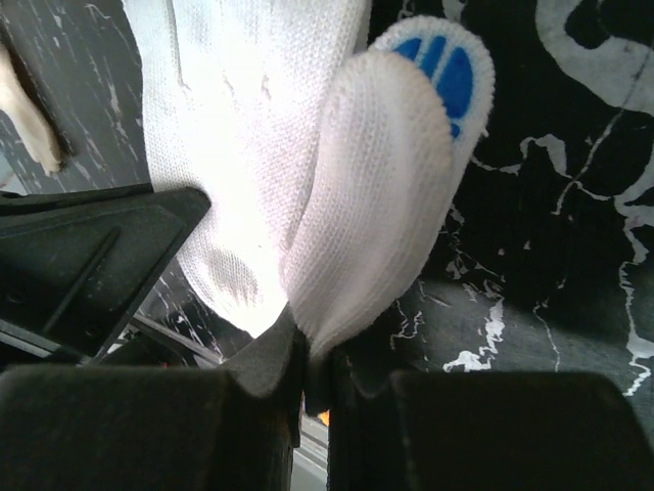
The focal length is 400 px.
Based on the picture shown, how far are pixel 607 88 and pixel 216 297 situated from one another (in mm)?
148

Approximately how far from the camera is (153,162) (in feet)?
0.50

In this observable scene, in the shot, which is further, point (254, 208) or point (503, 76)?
point (254, 208)

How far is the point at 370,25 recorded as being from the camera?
113 mm

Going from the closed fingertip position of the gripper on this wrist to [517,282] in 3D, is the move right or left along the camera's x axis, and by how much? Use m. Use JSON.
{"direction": "right", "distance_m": 0.061}

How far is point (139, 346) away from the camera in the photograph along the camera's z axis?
1.496 ft

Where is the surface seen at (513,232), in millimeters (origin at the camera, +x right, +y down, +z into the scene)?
(54, -5, 115)

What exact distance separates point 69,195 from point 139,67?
0.08 meters

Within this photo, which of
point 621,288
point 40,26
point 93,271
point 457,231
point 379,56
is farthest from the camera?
point 40,26

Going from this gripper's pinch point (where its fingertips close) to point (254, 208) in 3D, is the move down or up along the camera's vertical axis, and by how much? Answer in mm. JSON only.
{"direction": "up", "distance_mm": 33}

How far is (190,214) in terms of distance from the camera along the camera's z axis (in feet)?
0.54

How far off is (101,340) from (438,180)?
0.508 ft

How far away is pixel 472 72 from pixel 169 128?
0.10 metres

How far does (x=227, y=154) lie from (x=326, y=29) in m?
0.05

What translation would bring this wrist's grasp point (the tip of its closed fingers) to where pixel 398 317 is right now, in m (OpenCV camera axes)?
(0.032, 0.009, 0.018)

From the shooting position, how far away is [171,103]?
0.449 feet

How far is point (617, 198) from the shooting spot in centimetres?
9.3

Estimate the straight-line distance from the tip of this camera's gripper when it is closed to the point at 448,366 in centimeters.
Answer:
5.9

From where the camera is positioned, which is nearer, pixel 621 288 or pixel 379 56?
pixel 379 56

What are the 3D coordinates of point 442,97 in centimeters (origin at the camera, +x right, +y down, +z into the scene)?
(2.4, -3.1, 8.2)

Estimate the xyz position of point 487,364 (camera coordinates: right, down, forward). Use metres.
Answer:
(0.059, 0.042, 0.147)

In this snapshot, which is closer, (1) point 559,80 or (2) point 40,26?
(1) point 559,80

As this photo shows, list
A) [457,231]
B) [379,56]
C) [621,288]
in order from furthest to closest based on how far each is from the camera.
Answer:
[457,231] → [621,288] → [379,56]

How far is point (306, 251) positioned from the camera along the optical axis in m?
0.10

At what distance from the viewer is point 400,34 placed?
0.271 feet

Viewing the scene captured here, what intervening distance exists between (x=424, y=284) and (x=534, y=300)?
39 millimetres

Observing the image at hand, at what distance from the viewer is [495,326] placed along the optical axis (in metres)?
0.14
